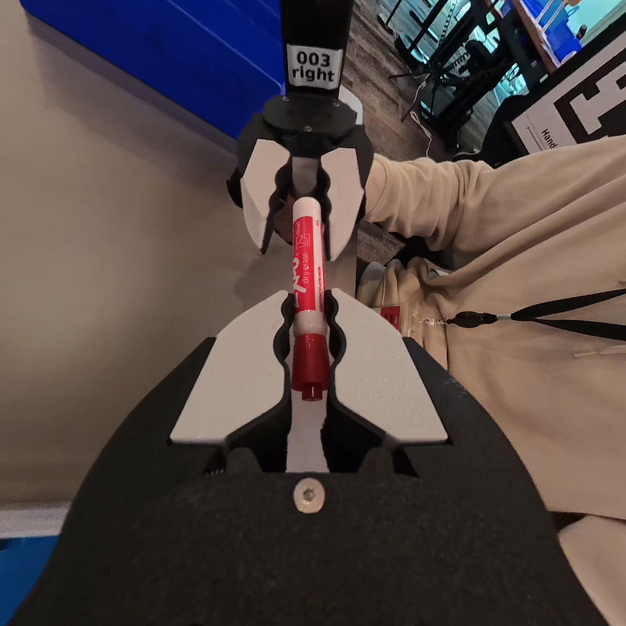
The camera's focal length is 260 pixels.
Input: Which is farther away in this picture, point (454, 22) or point (374, 236)?
Output: Point (454, 22)
Input: What is the distance between the camera and point (179, 383) in cm?
Output: 7.6 cm
Input: point (216, 140) or point (410, 491) nearer to camera
Output: Point (410, 491)
Input: What's the range from the camera to point (54, 96) in cm?
Output: 27.1 cm
Input: Tell me how far into the scene point (128, 215) sits, measured from the camera. I need it in cm.
Output: 26.9 cm
Input: In three-dimensional space, how far apart are point (179, 383) and point (454, 22) in cm?
Output: 492.6 cm
